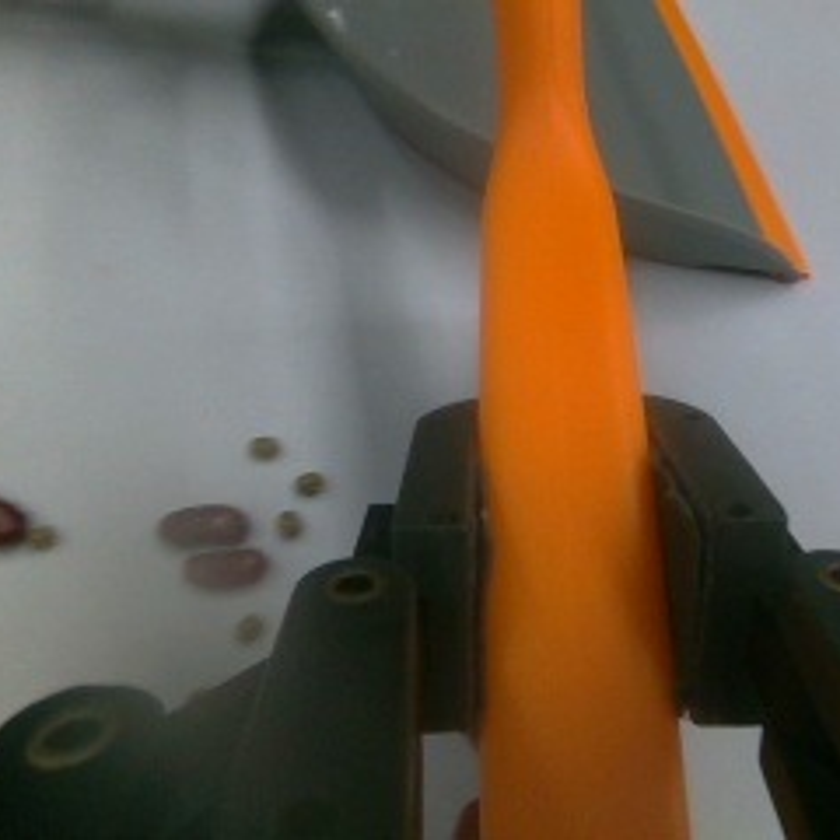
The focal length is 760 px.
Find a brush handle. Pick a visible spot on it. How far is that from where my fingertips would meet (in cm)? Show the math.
Where the fingertips would meet: pixel (552, 462), depth: about 11.2 cm
Brush handle: pixel (558, 351), depth: about 9.2 cm
Ahead = object depth - fingertip depth = 9.2 - 11.2 = -2.0 cm
Right of the fingertips: about -0.1 cm
Down from the fingertips: about -1.5 cm
Straight-line distance = sqrt(ahead^2 + right^2 + down^2) = sqrt((-2.0)^2 + (-0.1)^2 + (-1.5)^2) = 2.5 cm
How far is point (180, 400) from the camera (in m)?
0.16
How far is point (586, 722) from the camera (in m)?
0.07
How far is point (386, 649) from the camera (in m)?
0.06
